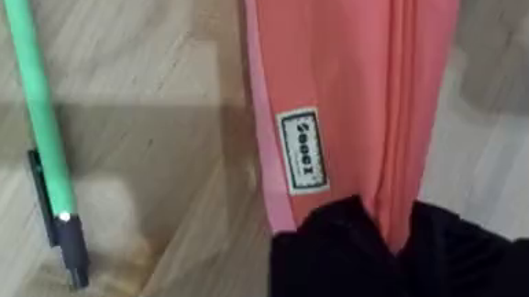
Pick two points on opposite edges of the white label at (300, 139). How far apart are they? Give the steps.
Real span ~ 3.6 cm
Endpoints: (296, 111), (309, 192)
Apparent span = sqrt((309 - 296)**2 + (192 - 111)**2) = 82 px
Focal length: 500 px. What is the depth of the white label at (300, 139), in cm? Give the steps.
Depth = focal length * real span / apparent span = 500 * 3.6 / 82 = 22.0 cm
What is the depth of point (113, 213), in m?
0.232
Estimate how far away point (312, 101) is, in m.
0.209
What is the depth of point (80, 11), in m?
0.229
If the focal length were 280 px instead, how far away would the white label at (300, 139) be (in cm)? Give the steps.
Depth = focal length * real span / apparent span = 280 * 3.6 / 82 = 12.3 cm
